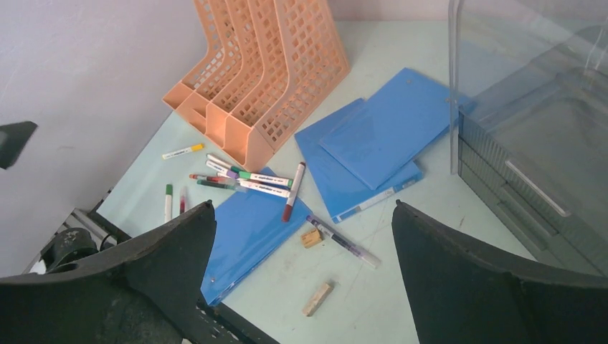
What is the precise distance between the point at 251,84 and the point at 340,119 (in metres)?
0.26

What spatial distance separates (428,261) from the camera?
106 mm

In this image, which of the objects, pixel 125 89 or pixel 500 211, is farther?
pixel 125 89

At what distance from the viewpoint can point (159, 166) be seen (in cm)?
77.0

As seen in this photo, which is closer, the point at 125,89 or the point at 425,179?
the point at 425,179

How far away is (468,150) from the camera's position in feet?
1.26

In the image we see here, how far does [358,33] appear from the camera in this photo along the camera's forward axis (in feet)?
2.44

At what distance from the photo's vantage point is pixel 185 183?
704 millimetres

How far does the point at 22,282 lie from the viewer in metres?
0.05

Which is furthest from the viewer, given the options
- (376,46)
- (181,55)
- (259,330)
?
(181,55)

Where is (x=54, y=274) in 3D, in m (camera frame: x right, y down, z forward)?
(-0.055, 0.022, 0.066)

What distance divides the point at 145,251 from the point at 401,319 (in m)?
0.41

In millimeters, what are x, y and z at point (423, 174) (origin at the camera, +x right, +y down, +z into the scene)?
(189, 4, 499)

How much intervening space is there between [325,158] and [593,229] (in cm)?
39.0

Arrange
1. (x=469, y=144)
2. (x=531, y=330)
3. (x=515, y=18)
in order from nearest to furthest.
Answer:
1. (x=531, y=330)
2. (x=515, y=18)
3. (x=469, y=144)

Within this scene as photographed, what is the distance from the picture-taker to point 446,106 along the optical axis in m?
0.53

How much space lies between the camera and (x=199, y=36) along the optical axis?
96.9 centimetres

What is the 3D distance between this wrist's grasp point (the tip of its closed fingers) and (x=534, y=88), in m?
0.23

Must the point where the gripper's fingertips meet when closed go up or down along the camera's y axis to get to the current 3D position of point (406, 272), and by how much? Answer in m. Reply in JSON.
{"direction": "down", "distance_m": 0.025}

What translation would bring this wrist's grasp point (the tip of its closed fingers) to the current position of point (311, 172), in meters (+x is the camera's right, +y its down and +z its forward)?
(0.011, -0.016, 0.423)

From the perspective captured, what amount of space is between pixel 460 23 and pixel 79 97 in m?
0.85

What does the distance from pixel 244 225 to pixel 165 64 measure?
24.05 inches

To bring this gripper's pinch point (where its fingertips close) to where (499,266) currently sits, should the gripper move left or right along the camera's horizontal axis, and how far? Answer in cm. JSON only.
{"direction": "right", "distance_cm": 4.8}

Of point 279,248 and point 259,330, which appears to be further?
point 279,248

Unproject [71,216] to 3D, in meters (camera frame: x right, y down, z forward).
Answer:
(-0.615, 0.117, 0.800)

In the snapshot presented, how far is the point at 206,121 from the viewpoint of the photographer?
716mm

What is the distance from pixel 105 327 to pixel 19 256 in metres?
0.95
